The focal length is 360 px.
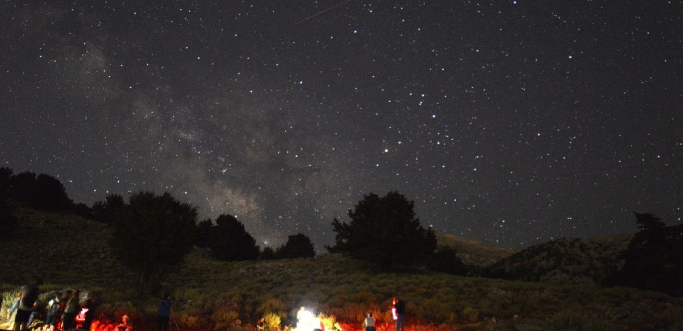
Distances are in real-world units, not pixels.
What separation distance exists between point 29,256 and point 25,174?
23.4 metres

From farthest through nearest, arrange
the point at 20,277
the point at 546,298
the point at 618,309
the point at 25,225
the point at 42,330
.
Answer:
the point at 25,225 → the point at 20,277 → the point at 546,298 → the point at 618,309 → the point at 42,330

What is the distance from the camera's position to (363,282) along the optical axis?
21812 millimetres

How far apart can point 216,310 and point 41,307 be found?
537cm

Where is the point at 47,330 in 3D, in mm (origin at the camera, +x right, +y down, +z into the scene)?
(-8173, 4591, 9984)

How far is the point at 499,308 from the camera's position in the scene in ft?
49.2

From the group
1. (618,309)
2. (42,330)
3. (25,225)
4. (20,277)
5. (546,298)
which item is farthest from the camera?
(25,225)

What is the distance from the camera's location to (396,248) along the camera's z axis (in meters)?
25.9

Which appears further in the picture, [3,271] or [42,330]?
[3,271]

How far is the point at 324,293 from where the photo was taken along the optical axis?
17828 millimetres

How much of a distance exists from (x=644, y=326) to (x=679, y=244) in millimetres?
18692

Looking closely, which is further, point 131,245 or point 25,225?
point 25,225

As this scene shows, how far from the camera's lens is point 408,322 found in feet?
45.2

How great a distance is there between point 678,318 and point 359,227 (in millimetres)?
19194

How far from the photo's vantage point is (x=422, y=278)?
2255cm

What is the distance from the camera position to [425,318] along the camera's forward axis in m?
14.0

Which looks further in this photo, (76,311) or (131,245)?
(131,245)

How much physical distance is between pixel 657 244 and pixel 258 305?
26381 millimetres

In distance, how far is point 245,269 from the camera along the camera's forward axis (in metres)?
30.3

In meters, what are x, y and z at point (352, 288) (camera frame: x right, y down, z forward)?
(0.62, 6.63, 19.39)

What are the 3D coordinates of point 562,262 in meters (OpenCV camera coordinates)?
(22.72, 9.93, 36.84)

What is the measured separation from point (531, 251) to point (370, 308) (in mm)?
36651

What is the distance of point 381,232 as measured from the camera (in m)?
26.2
